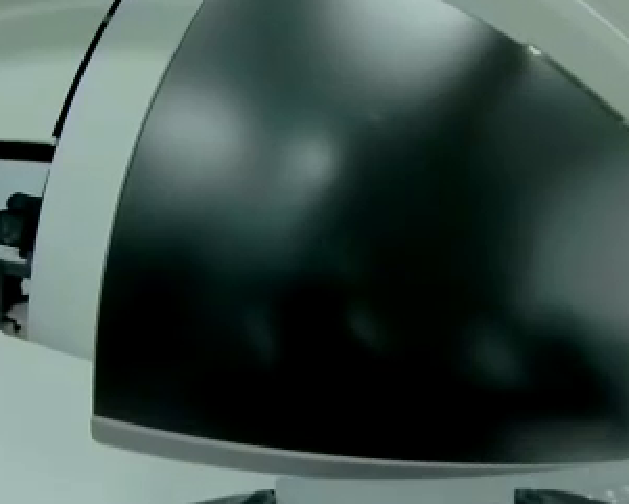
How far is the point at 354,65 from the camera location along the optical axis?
0.182 metres

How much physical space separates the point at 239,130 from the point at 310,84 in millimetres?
46

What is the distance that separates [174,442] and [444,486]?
0.150 meters

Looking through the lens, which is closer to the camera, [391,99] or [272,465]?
[272,465]

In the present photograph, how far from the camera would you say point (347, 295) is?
172mm

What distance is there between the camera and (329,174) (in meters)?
0.176

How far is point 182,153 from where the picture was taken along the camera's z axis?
174 millimetres

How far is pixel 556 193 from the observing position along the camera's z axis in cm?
18.4

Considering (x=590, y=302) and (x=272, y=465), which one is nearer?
(x=272, y=465)

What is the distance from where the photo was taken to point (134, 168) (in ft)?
0.565

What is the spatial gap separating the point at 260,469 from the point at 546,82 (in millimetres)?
327

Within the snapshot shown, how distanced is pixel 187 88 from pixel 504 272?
0.705ft

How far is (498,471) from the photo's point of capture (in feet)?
0.537

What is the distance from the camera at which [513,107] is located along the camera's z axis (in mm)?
187

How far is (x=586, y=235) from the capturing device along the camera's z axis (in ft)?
0.604

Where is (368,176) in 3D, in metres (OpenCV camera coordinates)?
(0.029, -0.042, 0.178)

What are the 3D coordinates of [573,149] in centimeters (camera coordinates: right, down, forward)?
(18.3, -8.9, 18.9)

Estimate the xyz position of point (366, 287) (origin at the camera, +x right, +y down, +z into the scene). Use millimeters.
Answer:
(28, 19, 173)

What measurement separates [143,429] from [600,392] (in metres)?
0.340

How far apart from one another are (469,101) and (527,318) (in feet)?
0.490
